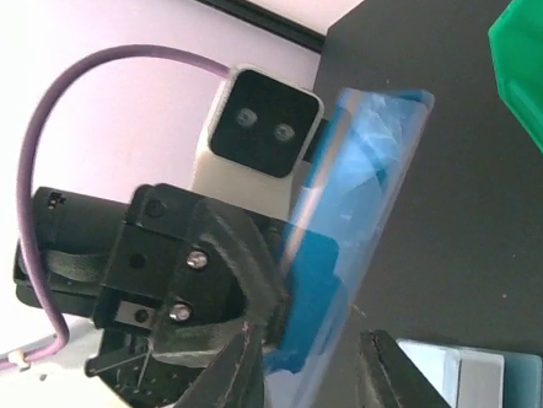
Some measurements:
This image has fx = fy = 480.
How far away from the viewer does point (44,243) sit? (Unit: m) 0.26 m
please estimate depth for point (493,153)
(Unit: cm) 42 cm
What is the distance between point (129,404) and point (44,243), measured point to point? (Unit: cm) 14 cm
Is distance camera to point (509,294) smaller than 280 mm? no
